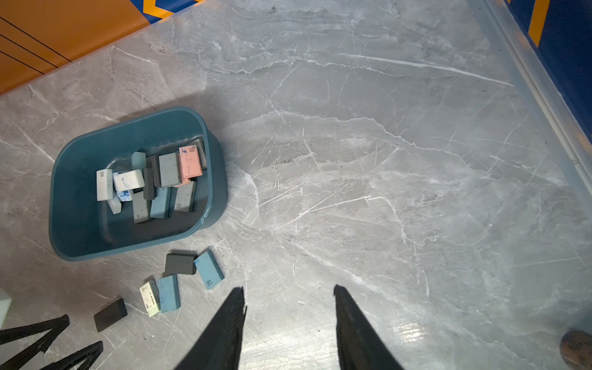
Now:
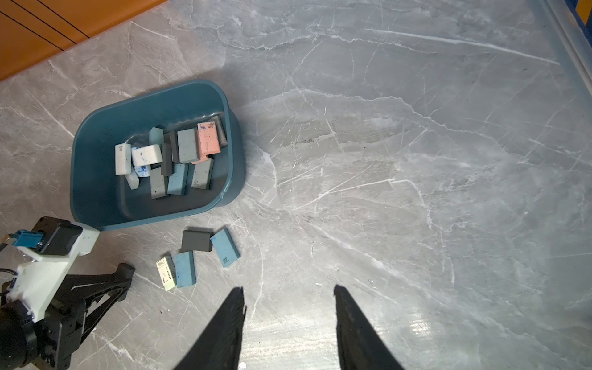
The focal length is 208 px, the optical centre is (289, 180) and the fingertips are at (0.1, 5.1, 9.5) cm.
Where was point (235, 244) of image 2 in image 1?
[219, 266]
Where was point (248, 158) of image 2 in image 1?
[230, 179]
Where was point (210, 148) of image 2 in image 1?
[192, 171]
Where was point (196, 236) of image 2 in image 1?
[180, 259]
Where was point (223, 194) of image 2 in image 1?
[204, 218]
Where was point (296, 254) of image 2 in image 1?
[279, 273]
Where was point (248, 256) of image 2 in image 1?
[232, 278]
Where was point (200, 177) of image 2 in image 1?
[182, 200]
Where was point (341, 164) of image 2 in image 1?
[320, 183]
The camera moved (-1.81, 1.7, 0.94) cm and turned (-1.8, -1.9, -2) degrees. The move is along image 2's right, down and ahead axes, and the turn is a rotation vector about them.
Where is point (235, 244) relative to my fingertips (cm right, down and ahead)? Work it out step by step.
In image 1: (219, 266)
Lens distortion: small, but non-square pixels can throw off triangulation
Estimated depth ≈ 29.8 cm
Right of the camera ≈ -7.7 cm
Down from the camera ≈ 8.6 cm
From the fingertips = (right, down, depth) - fingertips = (-7.7, 8.6, 29.8) - (0.1, 5.1, 9.5) = (-7.8, 3.5, 20.3) cm
Between the fingers? no
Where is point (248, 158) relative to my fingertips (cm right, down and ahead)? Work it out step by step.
In image 1: (230, 179)
Lens distortion: small, but non-square pixels can throw off triangulation
Estimated depth ≈ 31.3 cm
Right of the camera ≈ -6.2 cm
Down from the camera ≈ -3.1 cm
From the fingertips = (right, down, depth) - fingertips = (-6.2, -3.1, 31.3) - (0.1, 5.1, 9.5) = (-6.3, -8.2, 21.8) cm
Between the fingers? no
